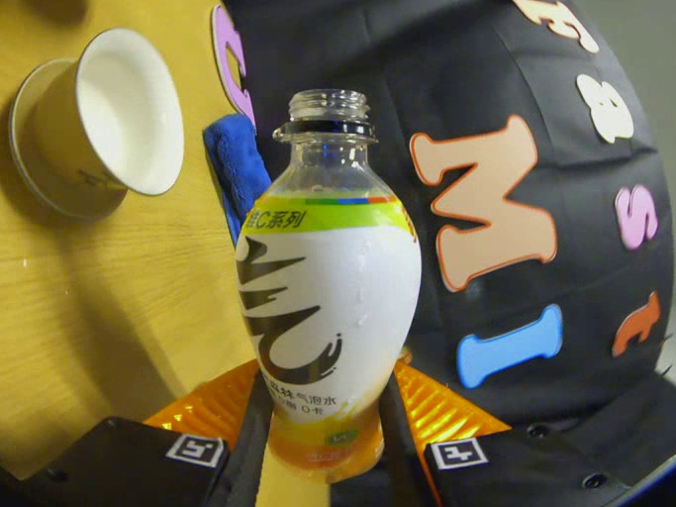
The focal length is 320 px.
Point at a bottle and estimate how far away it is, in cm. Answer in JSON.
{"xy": [326, 247], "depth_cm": 8.2}
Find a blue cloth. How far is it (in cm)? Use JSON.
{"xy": [229, 135], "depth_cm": 40.0}
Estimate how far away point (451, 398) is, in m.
0.096
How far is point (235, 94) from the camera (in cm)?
58.1
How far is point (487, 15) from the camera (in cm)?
66.5
